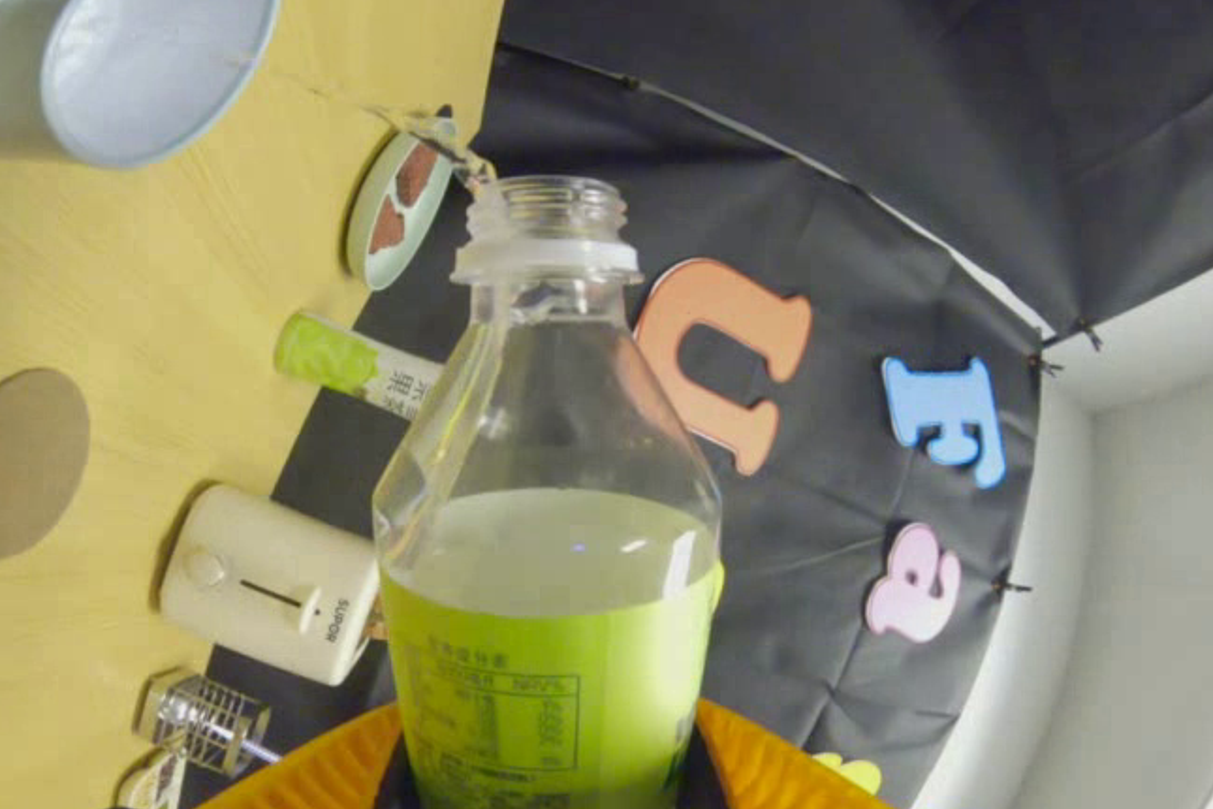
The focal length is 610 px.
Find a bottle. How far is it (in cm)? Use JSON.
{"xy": [544, 499], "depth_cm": 9.4}
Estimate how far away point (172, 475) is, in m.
0.449
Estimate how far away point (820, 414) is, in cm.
93.7
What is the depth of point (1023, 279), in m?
0.969
